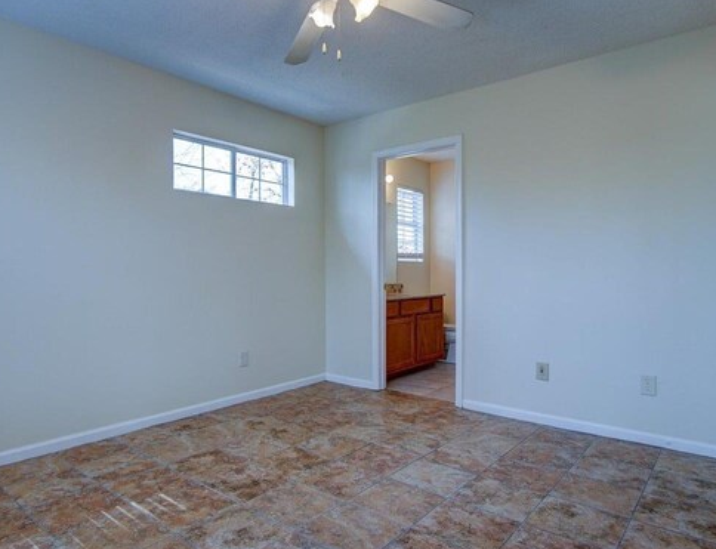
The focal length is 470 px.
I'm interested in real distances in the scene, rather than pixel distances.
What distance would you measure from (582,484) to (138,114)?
3552 mm

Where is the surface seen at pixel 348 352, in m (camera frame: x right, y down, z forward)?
(-0.11, 0.78, 4.67)

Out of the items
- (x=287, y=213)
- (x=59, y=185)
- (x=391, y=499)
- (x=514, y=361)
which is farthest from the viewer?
(x=287, y=213)

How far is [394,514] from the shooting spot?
7.13 feet

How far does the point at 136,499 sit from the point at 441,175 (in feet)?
18.3

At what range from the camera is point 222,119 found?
3796mm

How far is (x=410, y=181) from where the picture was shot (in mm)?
6347

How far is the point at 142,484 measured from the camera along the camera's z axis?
7.80ft

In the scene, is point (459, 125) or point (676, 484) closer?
point (676, 484)

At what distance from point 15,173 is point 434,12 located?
245cm

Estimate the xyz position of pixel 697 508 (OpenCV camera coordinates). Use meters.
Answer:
(1.56, 1.08, 2.33)

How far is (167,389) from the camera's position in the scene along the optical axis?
3.39 metres

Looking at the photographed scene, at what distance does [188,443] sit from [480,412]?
222 centimetres

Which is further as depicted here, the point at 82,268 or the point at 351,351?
the point at 351,351

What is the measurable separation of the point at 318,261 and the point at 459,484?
2720 millimetres

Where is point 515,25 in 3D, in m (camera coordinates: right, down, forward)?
(0.91, -1.46, 2.87)

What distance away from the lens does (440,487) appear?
246 cm

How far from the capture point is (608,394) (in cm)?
331

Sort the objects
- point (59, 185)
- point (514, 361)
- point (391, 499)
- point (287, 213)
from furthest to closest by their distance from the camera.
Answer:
1. point (287, 213)
2. point (514, 361)
3. point (59, 185)
4. point (391, 499)

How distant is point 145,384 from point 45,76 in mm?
2094

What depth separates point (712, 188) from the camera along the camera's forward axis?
9.82 ft

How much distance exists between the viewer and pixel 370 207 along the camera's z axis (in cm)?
449

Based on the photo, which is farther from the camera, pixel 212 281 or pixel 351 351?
pixel 351 351
